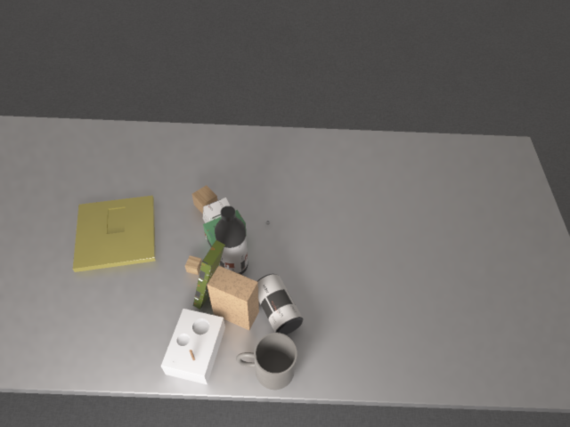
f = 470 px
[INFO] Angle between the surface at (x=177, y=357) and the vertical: 89°
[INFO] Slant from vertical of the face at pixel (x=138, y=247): 90°
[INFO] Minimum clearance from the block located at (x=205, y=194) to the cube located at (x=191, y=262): 0.138 metres
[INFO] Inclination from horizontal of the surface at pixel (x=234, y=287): 0°
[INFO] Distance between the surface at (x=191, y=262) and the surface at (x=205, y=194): 0.191 metres
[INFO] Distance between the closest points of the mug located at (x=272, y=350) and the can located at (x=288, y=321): 0.024 metres
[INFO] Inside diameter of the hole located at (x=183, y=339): 0.026 metres
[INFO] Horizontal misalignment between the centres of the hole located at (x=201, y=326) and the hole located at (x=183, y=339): 0.044 metres
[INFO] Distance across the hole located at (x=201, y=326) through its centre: 0.035 metres
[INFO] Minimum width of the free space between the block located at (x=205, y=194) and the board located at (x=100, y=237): 0.101 metres
